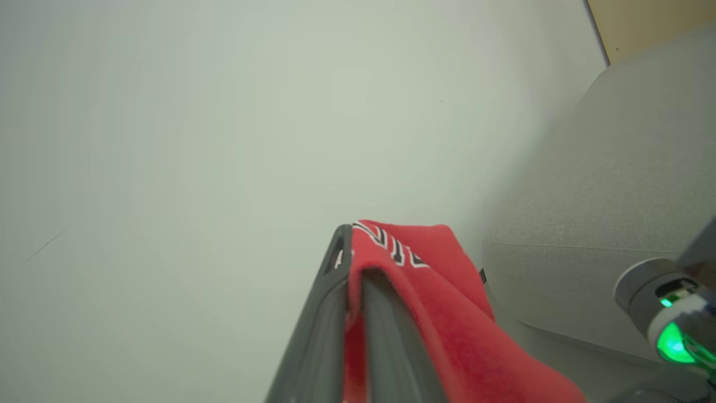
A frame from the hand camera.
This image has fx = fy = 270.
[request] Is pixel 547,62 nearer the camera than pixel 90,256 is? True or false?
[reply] false
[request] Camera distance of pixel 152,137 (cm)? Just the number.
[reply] 55.1
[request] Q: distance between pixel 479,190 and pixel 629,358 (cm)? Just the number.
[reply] 60.3
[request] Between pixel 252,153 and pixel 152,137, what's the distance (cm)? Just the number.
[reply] 20.0
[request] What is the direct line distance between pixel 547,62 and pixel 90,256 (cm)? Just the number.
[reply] 165.6
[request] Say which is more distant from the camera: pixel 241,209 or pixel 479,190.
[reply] pixel 479,190
